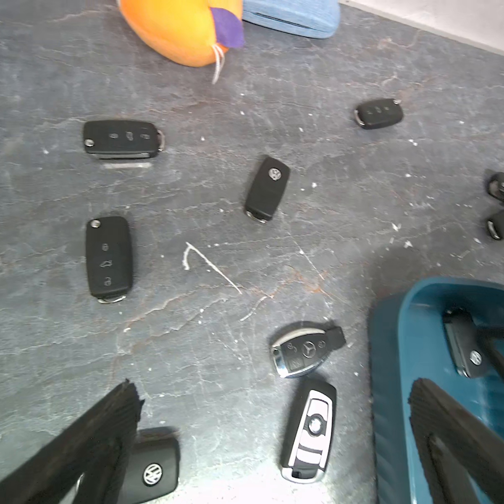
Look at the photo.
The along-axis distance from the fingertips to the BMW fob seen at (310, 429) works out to 0.085 m.
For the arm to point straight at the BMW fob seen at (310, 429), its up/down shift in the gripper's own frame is 0.156 m down.
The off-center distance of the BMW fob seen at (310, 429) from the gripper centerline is 0.031 m right.
